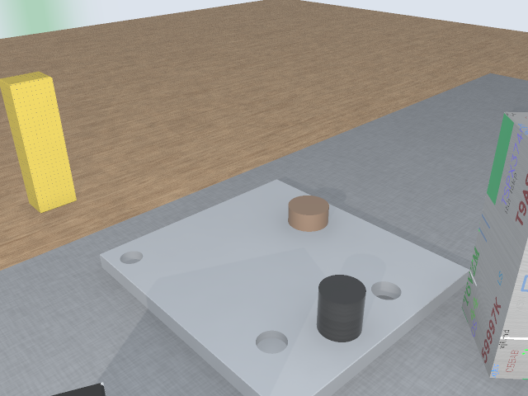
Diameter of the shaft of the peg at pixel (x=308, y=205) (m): 0.033
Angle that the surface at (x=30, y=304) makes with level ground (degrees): 0
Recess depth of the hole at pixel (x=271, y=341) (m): 0.006
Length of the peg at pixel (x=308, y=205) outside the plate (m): 0.015
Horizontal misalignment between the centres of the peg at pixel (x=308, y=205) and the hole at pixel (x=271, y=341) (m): 0.144
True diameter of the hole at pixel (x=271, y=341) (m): 0.020
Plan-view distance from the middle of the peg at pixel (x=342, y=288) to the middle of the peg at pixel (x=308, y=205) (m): 0.128
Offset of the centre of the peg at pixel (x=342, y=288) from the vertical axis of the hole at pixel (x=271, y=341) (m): 0.044
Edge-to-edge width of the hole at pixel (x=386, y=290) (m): 0.020
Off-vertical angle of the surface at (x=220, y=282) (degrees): 90
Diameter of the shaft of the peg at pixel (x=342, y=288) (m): 0.028
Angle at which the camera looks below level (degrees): 28
